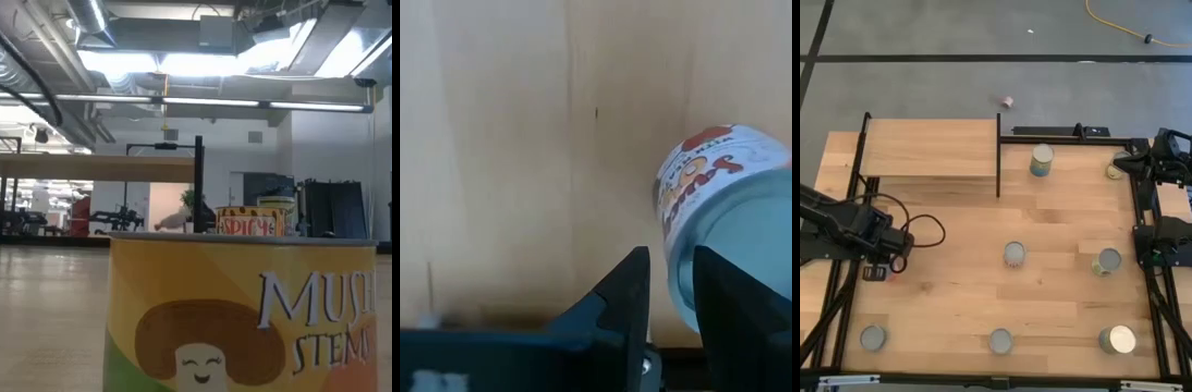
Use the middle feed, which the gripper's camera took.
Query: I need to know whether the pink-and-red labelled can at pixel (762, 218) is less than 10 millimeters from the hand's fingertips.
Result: no
